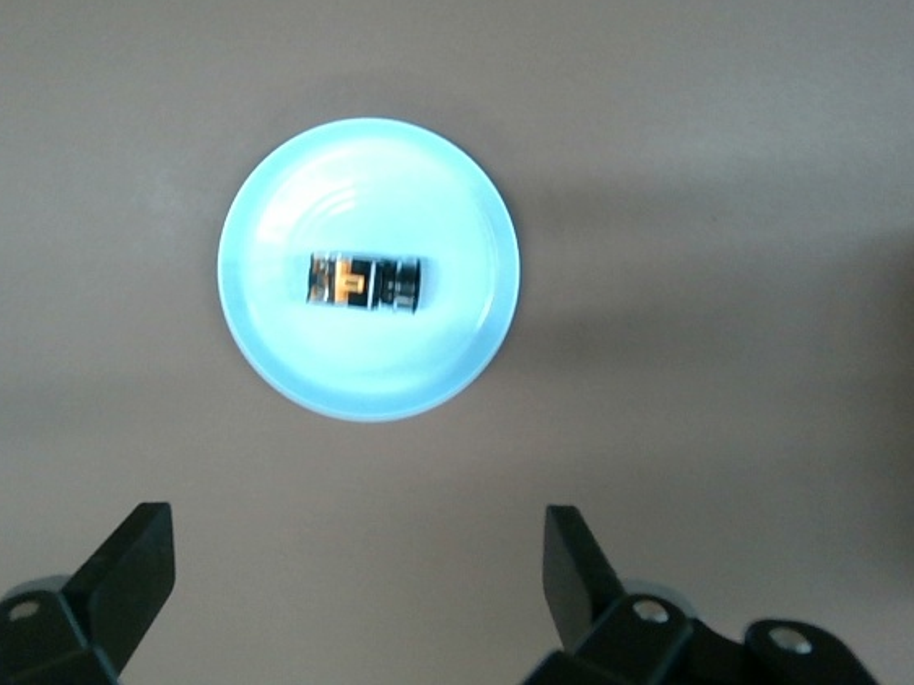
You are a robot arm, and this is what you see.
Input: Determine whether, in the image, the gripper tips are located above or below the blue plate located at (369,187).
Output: Below.
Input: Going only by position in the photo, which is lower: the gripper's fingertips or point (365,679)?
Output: Point (365,679).
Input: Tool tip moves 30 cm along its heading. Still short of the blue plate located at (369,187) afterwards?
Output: No.
